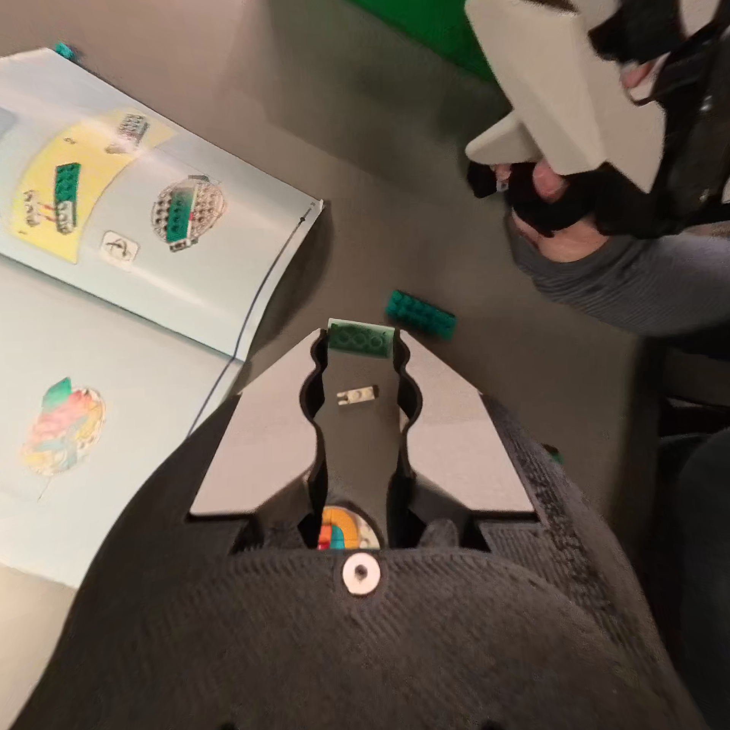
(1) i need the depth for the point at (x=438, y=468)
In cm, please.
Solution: 7.2 cm
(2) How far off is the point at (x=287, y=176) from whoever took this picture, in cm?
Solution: 20.0 cm
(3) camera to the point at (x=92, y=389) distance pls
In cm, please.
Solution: 15.3 cm
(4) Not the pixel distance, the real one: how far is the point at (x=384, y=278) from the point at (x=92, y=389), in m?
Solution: 0.174 m
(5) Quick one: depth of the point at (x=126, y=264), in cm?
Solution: 15.4 cm
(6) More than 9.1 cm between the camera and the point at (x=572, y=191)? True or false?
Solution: true
